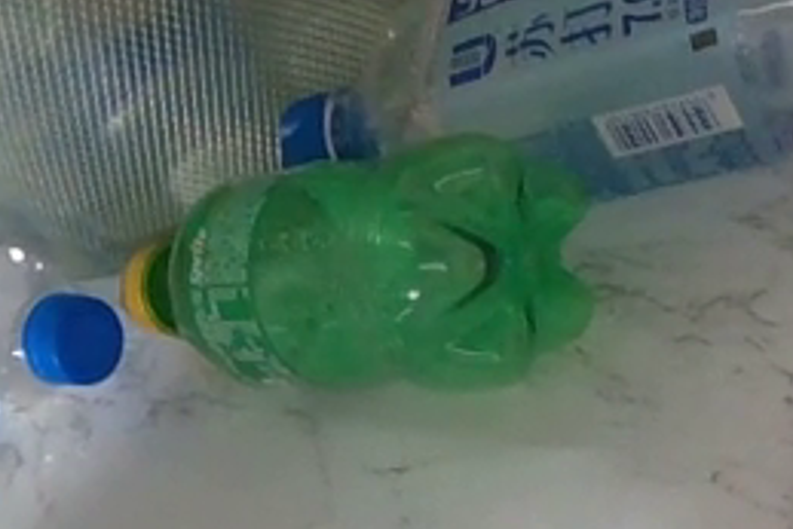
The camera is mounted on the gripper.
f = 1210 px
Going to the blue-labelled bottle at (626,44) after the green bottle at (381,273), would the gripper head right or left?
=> right
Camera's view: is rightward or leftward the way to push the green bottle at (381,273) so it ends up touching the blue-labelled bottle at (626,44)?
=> rightward
